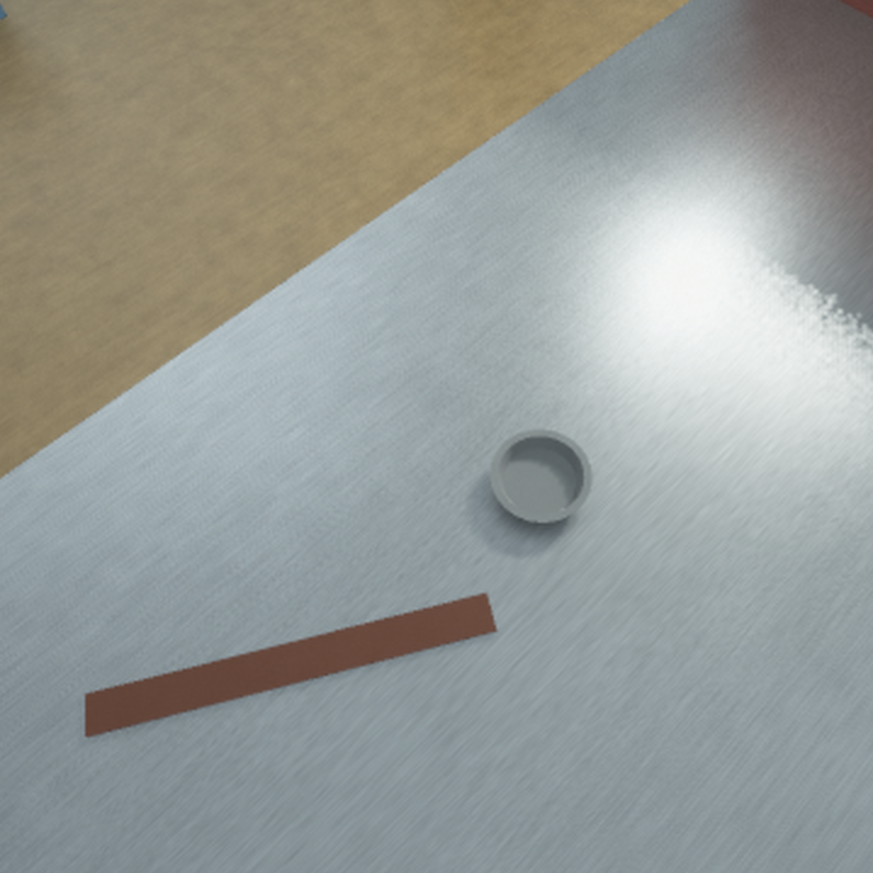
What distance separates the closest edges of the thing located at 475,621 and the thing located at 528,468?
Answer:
1.9in
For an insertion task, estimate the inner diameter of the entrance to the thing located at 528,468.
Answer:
2.1in
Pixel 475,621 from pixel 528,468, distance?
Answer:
4.1in
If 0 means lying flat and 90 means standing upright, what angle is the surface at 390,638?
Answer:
0 deg
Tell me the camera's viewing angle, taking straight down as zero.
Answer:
27 deg
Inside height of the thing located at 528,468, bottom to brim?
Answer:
0.4in
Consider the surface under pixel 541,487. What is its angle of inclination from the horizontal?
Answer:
0 deg
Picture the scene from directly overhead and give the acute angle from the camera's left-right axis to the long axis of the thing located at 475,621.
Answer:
13 deg
